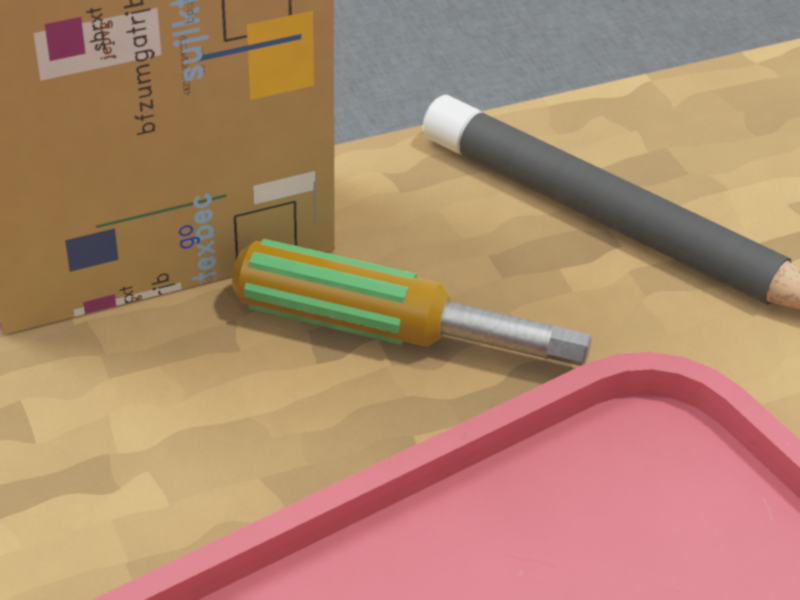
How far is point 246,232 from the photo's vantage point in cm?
47.3

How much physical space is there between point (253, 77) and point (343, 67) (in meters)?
1.467

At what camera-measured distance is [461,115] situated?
20.33 inches

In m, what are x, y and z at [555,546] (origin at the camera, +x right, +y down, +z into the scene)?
(0.037, 0.058, 0.411)

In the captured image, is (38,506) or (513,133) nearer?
(38,506)

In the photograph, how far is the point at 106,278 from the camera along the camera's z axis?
464 mm

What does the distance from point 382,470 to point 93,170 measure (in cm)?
10.7

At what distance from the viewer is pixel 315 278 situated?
1.499 ft

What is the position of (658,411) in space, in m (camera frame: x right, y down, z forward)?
(0.066, 0.029, 0.444)

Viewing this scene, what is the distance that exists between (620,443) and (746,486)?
0.033m

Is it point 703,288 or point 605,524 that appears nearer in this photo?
point 605,524

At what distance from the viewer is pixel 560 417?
0.439 m

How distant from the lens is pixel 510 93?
1866 mm

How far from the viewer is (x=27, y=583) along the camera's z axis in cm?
40.3

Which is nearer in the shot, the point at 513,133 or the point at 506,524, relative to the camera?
the point at 506,524

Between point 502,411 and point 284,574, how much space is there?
0.069 m

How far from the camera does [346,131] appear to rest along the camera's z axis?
1.810m
